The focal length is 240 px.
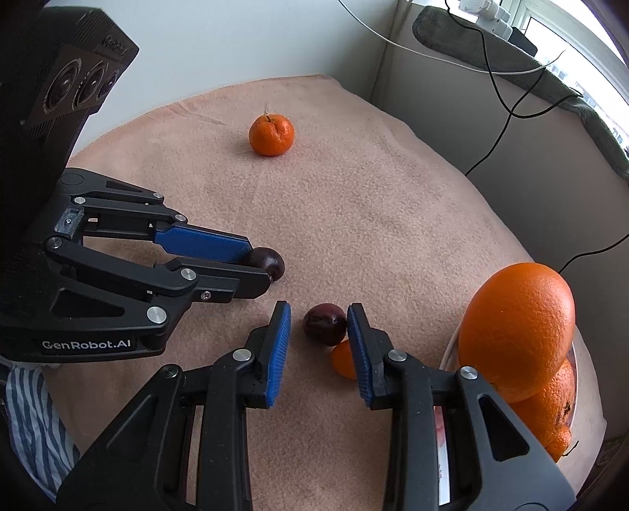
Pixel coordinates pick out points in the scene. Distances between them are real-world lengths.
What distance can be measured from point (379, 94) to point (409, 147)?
27.6 cm

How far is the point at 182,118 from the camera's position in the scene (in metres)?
0.229

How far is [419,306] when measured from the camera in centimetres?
14.9

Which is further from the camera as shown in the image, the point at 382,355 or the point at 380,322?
the point at 380,322

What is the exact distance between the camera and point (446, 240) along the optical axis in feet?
0.595

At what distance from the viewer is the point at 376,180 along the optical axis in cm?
20.6

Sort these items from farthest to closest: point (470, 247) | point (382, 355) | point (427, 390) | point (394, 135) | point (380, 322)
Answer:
point (394, 135)
point (470, 247)
point (380, 322)
point (382, 355)
point (427, 390)

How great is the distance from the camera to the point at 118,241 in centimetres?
13.9

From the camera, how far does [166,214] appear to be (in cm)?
11.6

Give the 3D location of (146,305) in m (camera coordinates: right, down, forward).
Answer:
(-0.057, 0.019, 0.065)

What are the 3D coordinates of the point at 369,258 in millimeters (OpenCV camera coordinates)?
(37, 7, 163)

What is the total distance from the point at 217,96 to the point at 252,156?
0.486ft

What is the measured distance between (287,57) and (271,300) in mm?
344

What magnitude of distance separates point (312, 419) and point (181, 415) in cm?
7.5

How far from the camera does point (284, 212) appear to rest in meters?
0.175

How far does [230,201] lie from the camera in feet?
0.572

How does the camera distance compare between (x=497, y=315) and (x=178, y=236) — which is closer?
(x=497, y=315)

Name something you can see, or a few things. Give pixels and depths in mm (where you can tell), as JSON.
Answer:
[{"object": "small mandarin", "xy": [343, 360], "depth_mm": 114}, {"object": "large orange", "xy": [517, 328]}]
